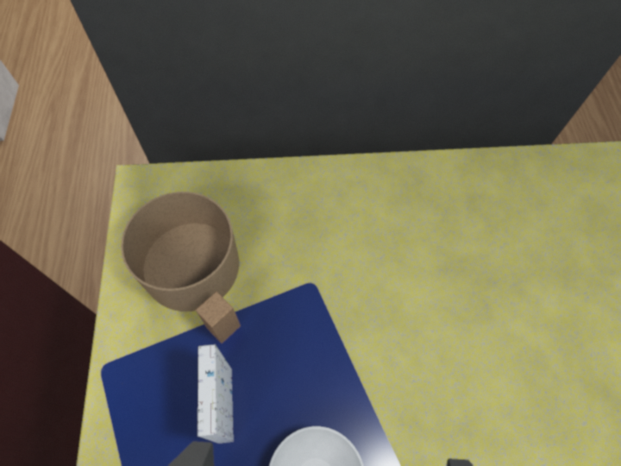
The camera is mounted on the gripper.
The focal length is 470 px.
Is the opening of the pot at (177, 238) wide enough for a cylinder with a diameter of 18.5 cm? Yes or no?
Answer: no
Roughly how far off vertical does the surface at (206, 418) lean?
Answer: roughly 90 degrees
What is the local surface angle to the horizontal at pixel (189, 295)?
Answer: roughly 89 degrees
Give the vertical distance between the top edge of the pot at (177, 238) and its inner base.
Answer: roughly 7.1 cm
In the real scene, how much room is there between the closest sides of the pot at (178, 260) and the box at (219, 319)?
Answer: roughly 1.5 cm
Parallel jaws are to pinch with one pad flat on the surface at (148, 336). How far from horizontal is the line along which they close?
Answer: roughly 90 degrees
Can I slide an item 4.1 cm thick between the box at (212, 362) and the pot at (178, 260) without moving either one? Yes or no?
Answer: yes
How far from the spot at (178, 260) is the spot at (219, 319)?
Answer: roughly 13.2 cm
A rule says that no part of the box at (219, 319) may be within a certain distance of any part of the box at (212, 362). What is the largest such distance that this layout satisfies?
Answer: roughly 2.9 cm
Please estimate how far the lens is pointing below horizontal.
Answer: roughly 63 degrees
